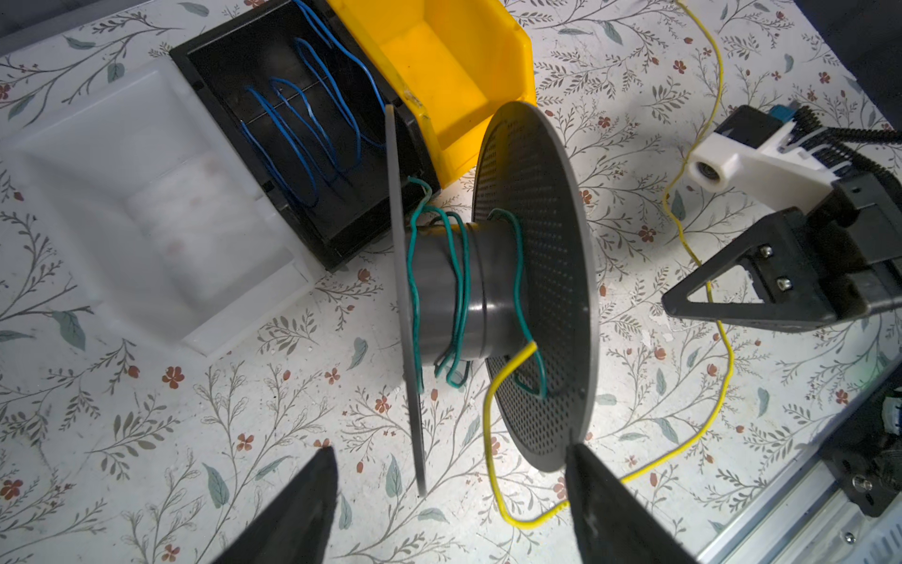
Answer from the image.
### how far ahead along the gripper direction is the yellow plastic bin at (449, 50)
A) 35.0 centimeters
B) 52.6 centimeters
A

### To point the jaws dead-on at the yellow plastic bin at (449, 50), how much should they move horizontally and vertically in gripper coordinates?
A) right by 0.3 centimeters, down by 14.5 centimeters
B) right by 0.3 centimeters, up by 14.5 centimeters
B

